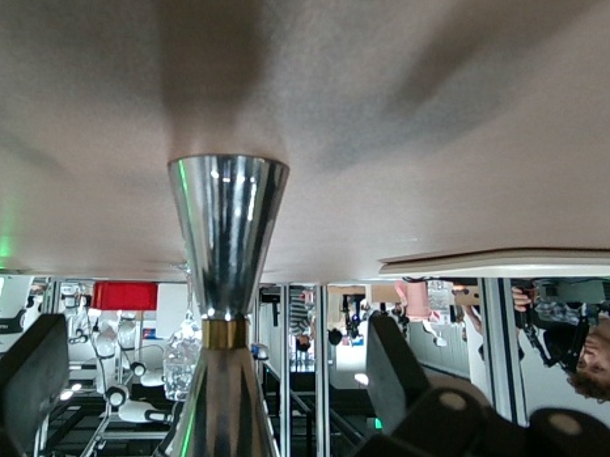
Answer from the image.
how far to strafe and how far to raise or lower to aim at the cup at column 227, row 214
A rough figure will do. Answer in a sentence.
The planar move that aligns the end effector with the cup at column 227, row 214 is 4mm right and 45mm up.
Estimate the distance between the camera and the cup at column 227, row 214. A rough figure will do. Answer in a sentence.
Relative to the camera, the cup at column 227, row 214 sits at a depth of 155mm.
